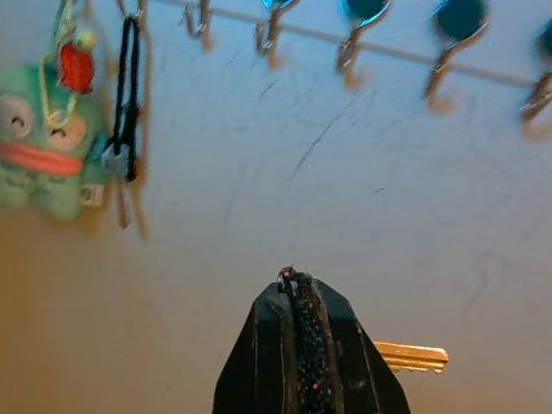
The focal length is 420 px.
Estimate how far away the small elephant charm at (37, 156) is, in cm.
25.3
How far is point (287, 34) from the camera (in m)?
0.204
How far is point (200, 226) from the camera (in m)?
0.257
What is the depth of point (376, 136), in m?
0.202
